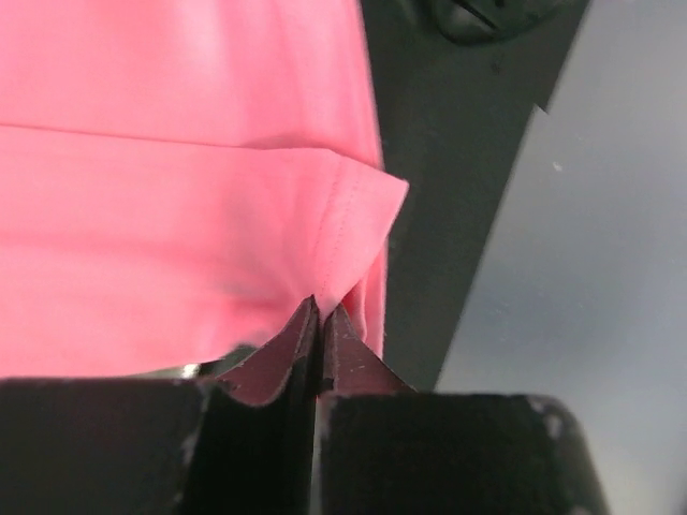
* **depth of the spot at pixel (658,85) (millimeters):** 259
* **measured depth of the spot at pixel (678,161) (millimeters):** 276
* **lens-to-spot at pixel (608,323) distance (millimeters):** 277
